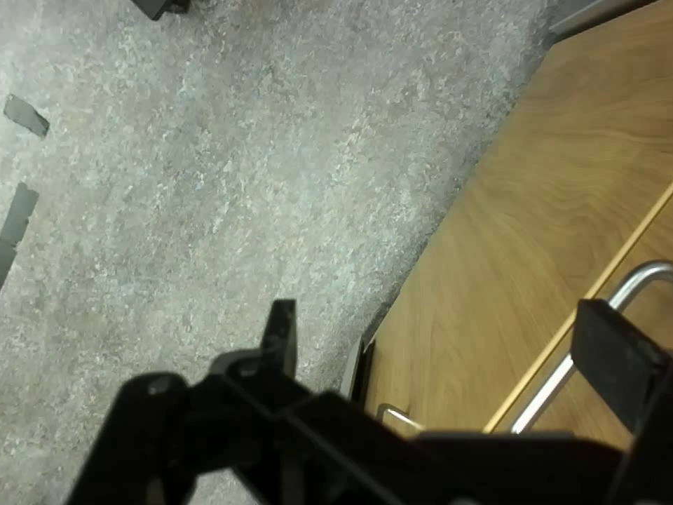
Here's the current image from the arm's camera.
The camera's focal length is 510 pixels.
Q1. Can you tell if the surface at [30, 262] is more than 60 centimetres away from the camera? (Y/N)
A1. Y

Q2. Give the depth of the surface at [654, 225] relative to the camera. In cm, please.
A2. Around 26.6 centimetres

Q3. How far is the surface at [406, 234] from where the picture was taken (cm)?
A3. Around 99.1 centimetres

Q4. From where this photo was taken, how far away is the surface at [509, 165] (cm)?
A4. Around 62.5 centimetres

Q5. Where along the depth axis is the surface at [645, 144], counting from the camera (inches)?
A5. Around 12.7 inches

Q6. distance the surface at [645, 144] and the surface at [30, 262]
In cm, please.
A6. Around 119.2 centimetres

